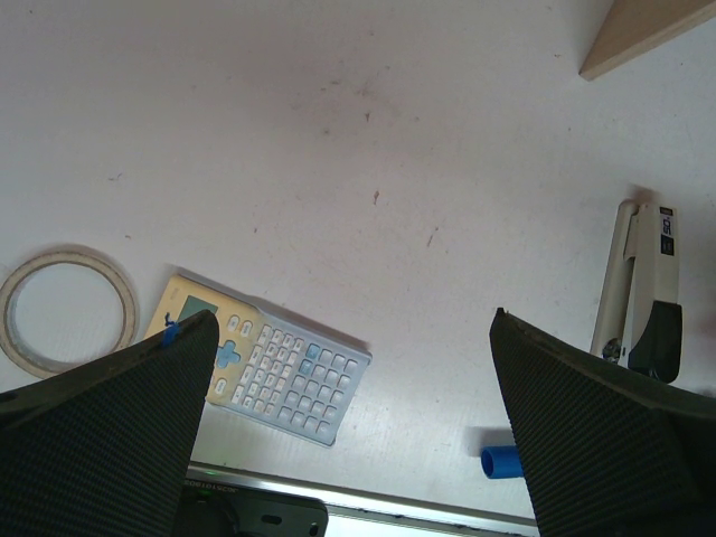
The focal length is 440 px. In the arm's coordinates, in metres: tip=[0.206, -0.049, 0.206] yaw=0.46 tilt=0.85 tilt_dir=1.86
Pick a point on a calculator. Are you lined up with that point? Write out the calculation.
Calculator: pixel (284, 375)
Where the gripper would land, going straight down: (308, 281)
Gap right in the picture ≈ -0.019 m
Gap up in the picture ≈ -0.069 m
Picture right, in the arm's axes = (cos(yaw), sin(yaw)) = (cos(0.46), sin(0.46)) = (0.896, 0.444)
Picture up, in the arm's axes = (-sin(yaw), cos(yaw)) = (-0.444, 0.896)
Move = gap right × picture right + gap up × picture up = -0.019 × (0.896, 0.444) + (-0.069) × (-0.444, 0.896) = (0.014, -0.070) m
New position = tip + move = (0.206, -0.049) + (0.014, -0.070) = (0.220, -0.119) m
Distance to move = √(0.014² + (-0.070)²) = 0.071 m
Lined up (within 0.02 m)? 0.071 ≥ 0.02, so no
